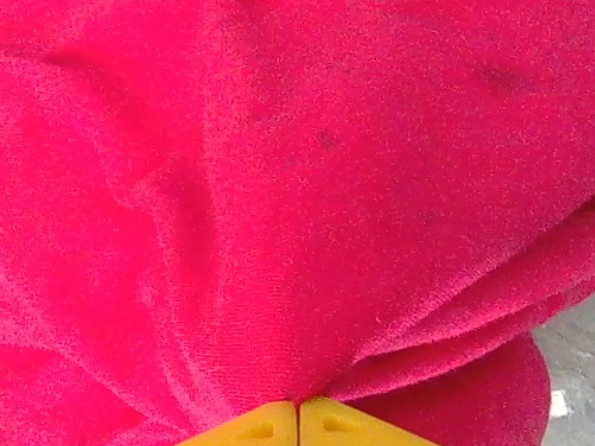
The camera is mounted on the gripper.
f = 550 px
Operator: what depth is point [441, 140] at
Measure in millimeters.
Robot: 157 mm.
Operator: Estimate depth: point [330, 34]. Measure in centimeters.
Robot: 18.7 cm.
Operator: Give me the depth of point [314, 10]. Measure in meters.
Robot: 0.195 m.
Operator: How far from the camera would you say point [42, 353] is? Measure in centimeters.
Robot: 27.7 cm.
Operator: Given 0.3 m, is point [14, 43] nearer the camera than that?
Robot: Yep.
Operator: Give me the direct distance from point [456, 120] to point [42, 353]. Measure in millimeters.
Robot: 234 mm.
